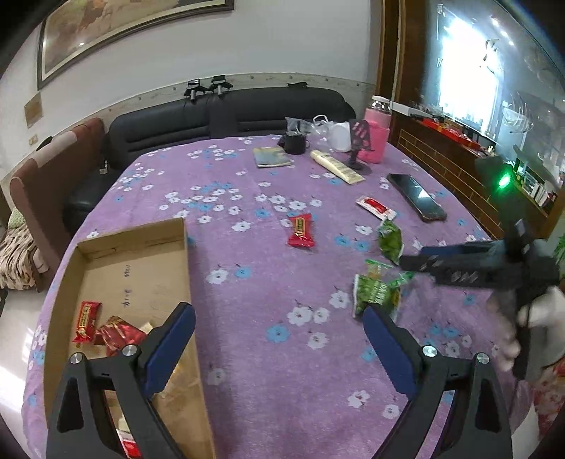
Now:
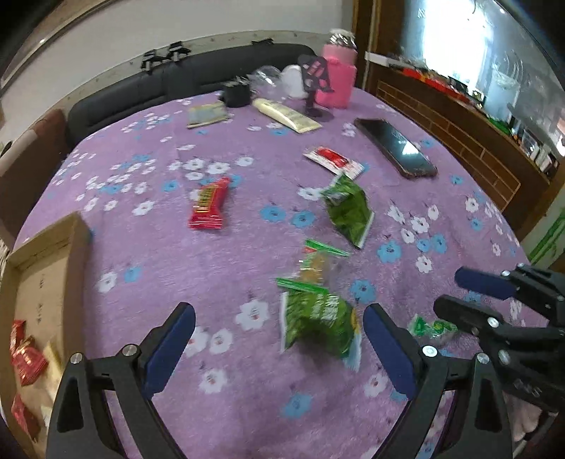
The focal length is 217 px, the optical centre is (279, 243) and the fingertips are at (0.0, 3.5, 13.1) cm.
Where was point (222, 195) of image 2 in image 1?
[308, 225]
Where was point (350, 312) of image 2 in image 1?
[392, 295]
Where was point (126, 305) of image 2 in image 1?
[243, 295]
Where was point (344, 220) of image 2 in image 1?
[387, 247]
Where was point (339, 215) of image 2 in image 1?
[384, 244]
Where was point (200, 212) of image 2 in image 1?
[297, 236]
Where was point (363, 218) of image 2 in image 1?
[399, 247]
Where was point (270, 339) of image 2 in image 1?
[351, 313]
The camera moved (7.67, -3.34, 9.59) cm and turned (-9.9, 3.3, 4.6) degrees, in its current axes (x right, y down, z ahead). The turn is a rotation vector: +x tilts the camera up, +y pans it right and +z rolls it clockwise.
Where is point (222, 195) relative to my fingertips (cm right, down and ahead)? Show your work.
Same point in image 1: (308, 225)
Lens distortion: small
With the camera's turn undone = (308, 225) rotated by (9.9, -3.3, -4.6) degrees = (293, 185)
Shift in x = 293 − 222 = 71 px
Pixels from centre = 293 − 279 = 14 px
Depth = (focal length × move right − pixels from centre × move ahead) / shift = (217 × 7.67 − 14 × 9.59) / 71 = (1664.39 − 134.26) / 71 = 1530.13 / 71 = 21.6 cm
Right of the camera ≈ -5.9 cm
Down from the camera ≈ -4.9 cm
From the fingertips = (right, down, depth) − fingertips = (-5.9, -4.9, 21.6) − (0.0, 3.5, 13.1) = (-5.9, -8.4, 8.5) cm
If I closed now, would that point be between the fingertips? no
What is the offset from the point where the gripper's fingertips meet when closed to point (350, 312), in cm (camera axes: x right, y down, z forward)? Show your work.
Same point in image 1: (392, 295)
Lens distortion: large, but it mostly cancels out here
With the camera's turn undone = (392, 295) rotated by (9.9, -3.3, -4.6) degrees = (376, 248)
Shift in y = 248 − 312 = -64 px
Pixels from centre = 248 − 243 = 5 px
Depth = (focal length × move down − pixels from centre × move ahead) / shift = (217 × (-3.34) − 5 × 9.59) / (-64) = (-724.78 − 47.95) / (-64) = -772.73 / (-64) = 12.1 cm
Right of the camera ≈ 4.2 cm
Down from the camera ≈ 4.2 cm
From the fingertips = (right, down, depth) − fingertips = (4.2, 4.2, 12.1) − (0.0, 3.5, 13.1) = (4.2, 0.7, -1.0) cm
If I closed now, would that point be between the fingertips? maybe
